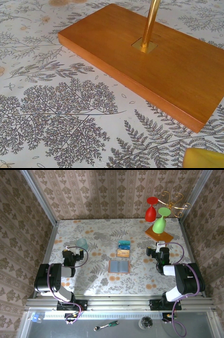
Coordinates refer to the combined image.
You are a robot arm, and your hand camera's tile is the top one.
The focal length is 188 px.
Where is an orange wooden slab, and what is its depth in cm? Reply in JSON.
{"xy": [158, 59], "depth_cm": 22.6}
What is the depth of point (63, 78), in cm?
23.3
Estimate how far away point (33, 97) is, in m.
0.22
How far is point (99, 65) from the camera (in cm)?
23.6
